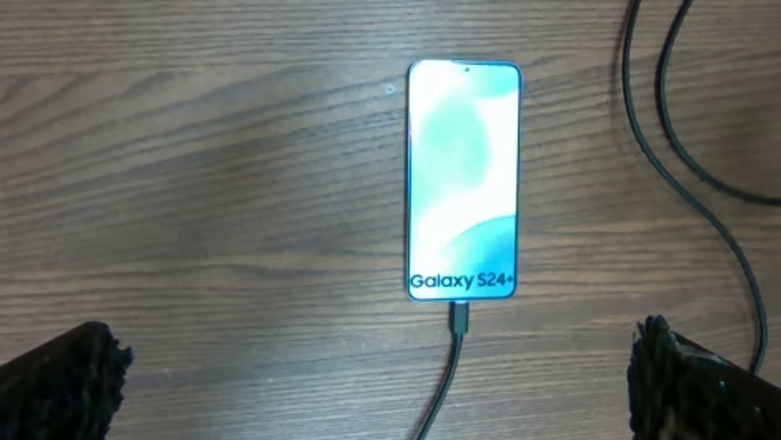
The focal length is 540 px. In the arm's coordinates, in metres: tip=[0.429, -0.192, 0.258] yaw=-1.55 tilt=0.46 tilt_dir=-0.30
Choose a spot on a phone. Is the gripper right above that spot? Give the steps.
Phone: at (465, 94)
Spot straight below the gripper: (318, 205)
Gap right in the image ≈ 0.095 m
Gap up in the image ≈ 0.073 m
Image right, in the arm's axes = (cos(yaw), sin(yaw)) = (cos(-1.55), sin(-1.55)) = (0.021, -1.000)
Image up, in the arm's axes = (-sin(yaw), cos(yaw)) = (1.000, 0.021)
Move = gap right × image right + gap up × image up = 0.095 × (0.021, -1.000) + 0.073 × (1.000, 0.021) = (0.075, -0.093) m
New position = tip + move = (0.429, -0.192) + (0.075, -0.093) = (0.504, -0.285) m
Distance to move = √(0.075² + (-0.093)²) = 0.119 m
Lined up (within 0.02 m)? 0.119 ≥ 0.02, so no
